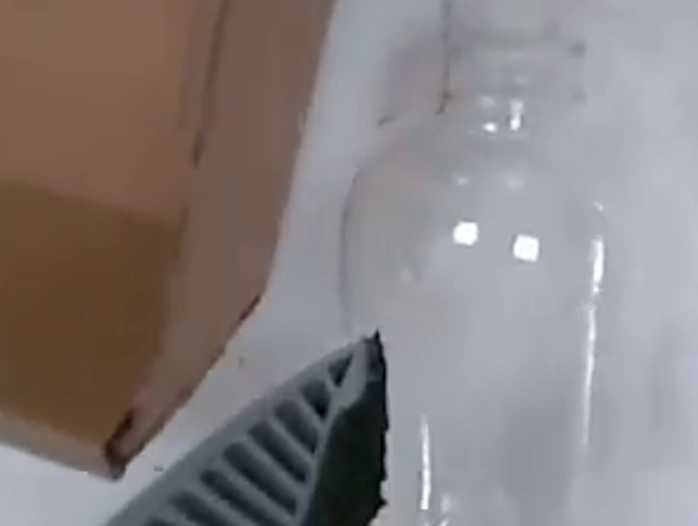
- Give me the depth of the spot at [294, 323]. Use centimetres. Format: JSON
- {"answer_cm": 17.6}
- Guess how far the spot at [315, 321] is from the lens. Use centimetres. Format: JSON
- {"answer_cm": 17.5}
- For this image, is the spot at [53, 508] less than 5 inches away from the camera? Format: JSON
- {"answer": false}
